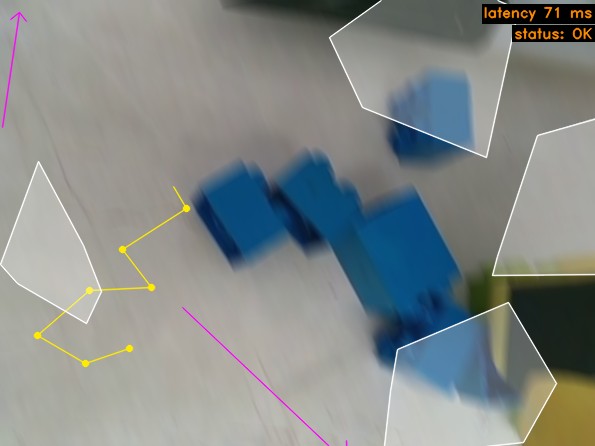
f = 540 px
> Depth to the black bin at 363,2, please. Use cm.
22.6cm
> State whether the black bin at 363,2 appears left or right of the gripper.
right
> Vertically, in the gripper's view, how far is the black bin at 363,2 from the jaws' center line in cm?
up 4.9cm
